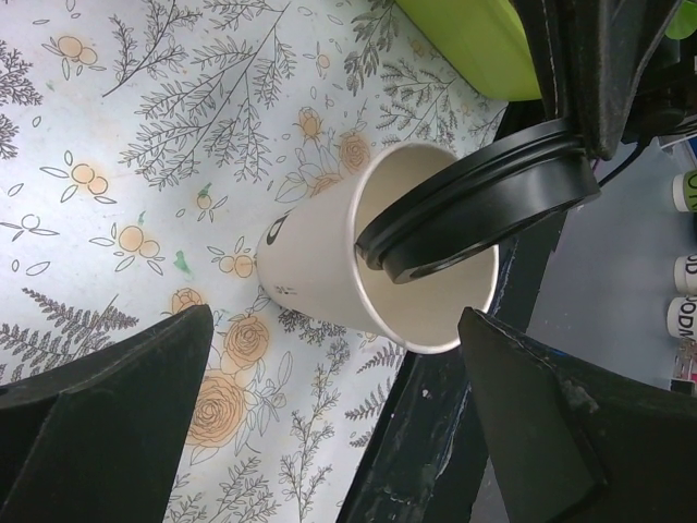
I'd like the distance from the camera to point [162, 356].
11.0 centimetres
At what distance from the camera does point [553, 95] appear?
12.5 centimetres
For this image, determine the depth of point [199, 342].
14.0 centimetres
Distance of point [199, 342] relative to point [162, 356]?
2.9 centimetres
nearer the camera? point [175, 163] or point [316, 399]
Point [175, 163]
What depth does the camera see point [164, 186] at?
22.3 centimetres
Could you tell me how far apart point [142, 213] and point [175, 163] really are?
3.2 centimetres
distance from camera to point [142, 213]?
21.6 centimetres
